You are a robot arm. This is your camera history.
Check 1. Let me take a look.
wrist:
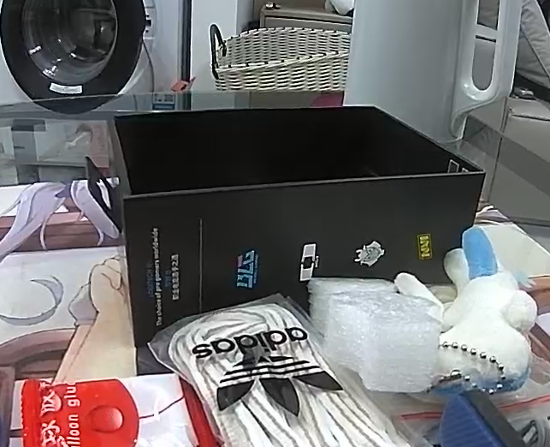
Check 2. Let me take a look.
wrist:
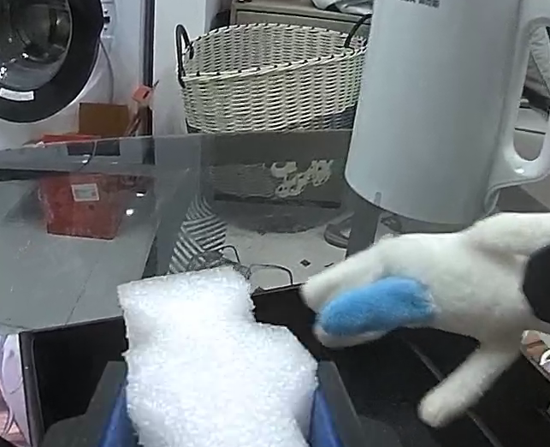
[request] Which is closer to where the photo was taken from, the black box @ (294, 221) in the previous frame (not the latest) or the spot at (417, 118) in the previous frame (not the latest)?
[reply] the black box @ (294, 221) in the previous frame (not the latest)
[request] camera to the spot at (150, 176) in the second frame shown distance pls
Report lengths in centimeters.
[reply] around 46.8 cm
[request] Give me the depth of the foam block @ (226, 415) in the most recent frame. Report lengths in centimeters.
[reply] around 9.9 cm
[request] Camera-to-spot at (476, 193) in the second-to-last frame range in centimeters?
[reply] around 26.1 cm
